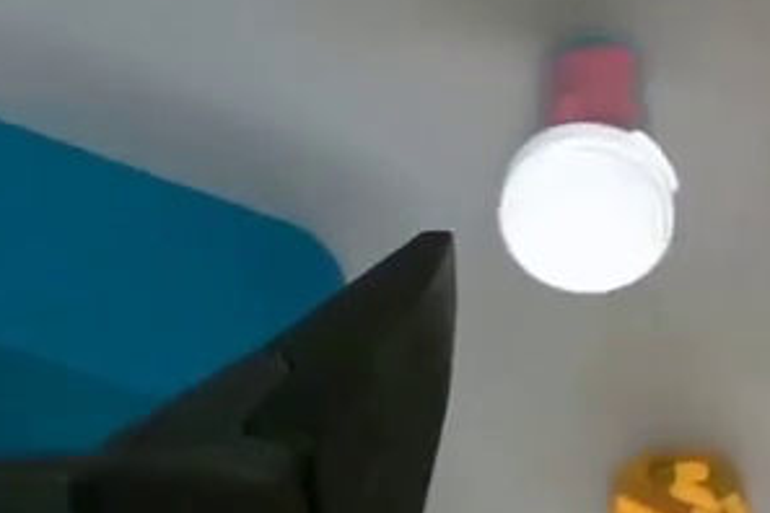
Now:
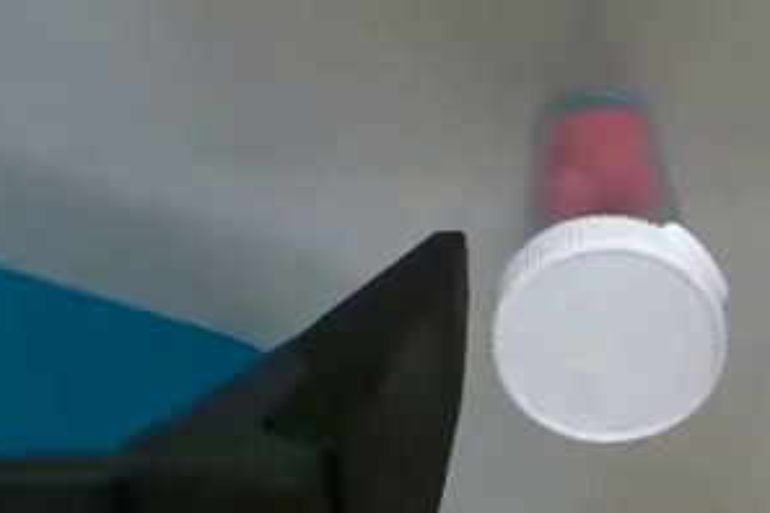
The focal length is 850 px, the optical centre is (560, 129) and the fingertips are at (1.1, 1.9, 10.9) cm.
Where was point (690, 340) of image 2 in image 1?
[646, 218]
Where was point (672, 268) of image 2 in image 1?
[635, 163]
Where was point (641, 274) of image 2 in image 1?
[611, 166]
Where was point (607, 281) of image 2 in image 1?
[586, 170]
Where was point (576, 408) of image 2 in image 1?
[561, 268]
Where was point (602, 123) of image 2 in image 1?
[596, 58]
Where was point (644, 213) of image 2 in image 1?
[619, 122]
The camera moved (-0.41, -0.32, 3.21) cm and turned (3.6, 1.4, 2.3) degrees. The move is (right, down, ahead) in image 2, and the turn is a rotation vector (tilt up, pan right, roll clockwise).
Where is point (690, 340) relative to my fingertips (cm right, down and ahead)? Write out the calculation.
In image 1: (646, 218)
Lens distortion: small
Corrected for the turn = (646, 218) rotated by (-3.6, -1.4, -2.3) degrees = (630, 269)
Parallax in y = 269 - 340 = -71 px
Pixels from centre = 269 - 129 = 140 px
Depth = (focal length * move down - pixels from centre * move ahead) / parallax = (850 * (-0.32) - 140 * 3.21) / (-71) = (-272 - 449.4) / (-71) = -721.4 / (-71) = 10.2 cm
Right of the camera = (x - centre x) * depth / focal length = (690 - 560) * 10.2 / 850 = 1.6 cm
Down from the camera = (y - centre y) * depth / focal length = (340 - 129) * 10.2 / 850 = 2.5 cm
From the fingertips = (right, down, depth) - fingertips = (1.6, 2.5, 10.2) - (1.1, 1.9, 10.9) = (0.5, 0.6, -0.7) cm
Would closing now pinch that exact spot? yes
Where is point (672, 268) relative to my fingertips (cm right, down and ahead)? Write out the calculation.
In image 1: (635, 163)
Lens distortion: small
Corrected for the turn = (635, 163) rotated by (-3.6, -1.4, -2.3) degrees = (617, 214)
Parallax in x = 617 - 672 = -55 px
Pixels from centre = 617 - 560 = 57 px
Depth = (focal length * move right - pixels from centre * move ahead) / parallax = (850 * (-0.41) - 57 * 3.21) / (-55) = (-348.5 - 182.97) / (-55) = -531.47 / (-55) = 9.7 cm
Right of the camera = (x - centre x) * depth / focal length = (672 - 560) * 9.7 / 850 = 1.3 cm
Down from the camera = (y - centre y) * depth / focal length = (268 - 129) * 9.7 / 850 = 1.6 cm
From the fingertips = (right, down, depth) - fingertips = (1.3, 1.6, 9.7) - (1.1, 1.9, 10.9) = (0.2, -0.3, -1.2) cm
Would closing now pinch that exact spot? yes
